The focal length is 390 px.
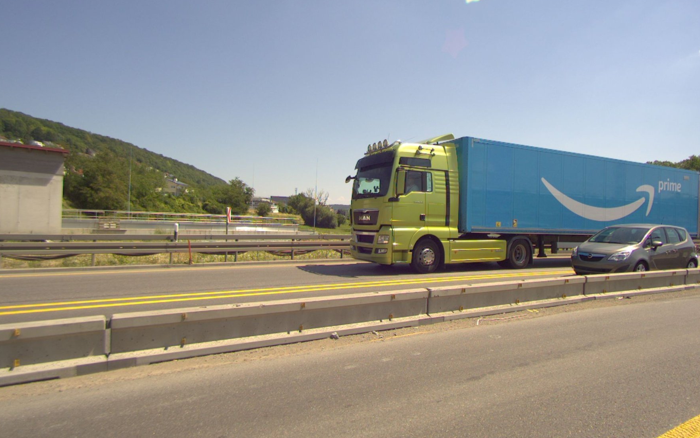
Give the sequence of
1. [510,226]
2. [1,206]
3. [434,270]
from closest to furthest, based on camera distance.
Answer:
[434,270] < [510,226] < [1,206]

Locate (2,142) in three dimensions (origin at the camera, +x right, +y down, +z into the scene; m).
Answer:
(-17.41, -3.68, 19.71)

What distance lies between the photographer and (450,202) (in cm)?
1185

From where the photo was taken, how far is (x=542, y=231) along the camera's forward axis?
46.7 feet

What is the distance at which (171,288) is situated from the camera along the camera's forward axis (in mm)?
7675

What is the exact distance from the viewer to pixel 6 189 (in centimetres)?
1985

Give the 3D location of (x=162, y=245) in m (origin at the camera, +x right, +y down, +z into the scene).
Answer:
(-5.61, 0.76, 11.72)

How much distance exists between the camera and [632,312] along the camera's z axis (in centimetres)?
661

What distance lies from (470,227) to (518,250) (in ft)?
7.44

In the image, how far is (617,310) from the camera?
22.3ft

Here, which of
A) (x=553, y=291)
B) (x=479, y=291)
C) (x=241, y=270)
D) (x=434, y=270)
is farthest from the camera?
(x=434, y=270)

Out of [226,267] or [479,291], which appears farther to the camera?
[226,267]

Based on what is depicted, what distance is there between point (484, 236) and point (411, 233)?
11.0ft

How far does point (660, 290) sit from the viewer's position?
8.78 meters

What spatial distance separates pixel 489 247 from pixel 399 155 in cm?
426

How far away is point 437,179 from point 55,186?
20.8 m

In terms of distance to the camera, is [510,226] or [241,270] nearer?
[241,270]

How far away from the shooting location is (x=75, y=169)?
7792 cm

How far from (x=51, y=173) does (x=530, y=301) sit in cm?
2409

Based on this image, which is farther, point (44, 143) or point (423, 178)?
point (44, 143)

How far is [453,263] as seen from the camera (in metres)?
12.9

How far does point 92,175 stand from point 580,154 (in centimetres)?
8889

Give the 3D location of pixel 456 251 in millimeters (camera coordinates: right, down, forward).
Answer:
(3254, 952, 11942)
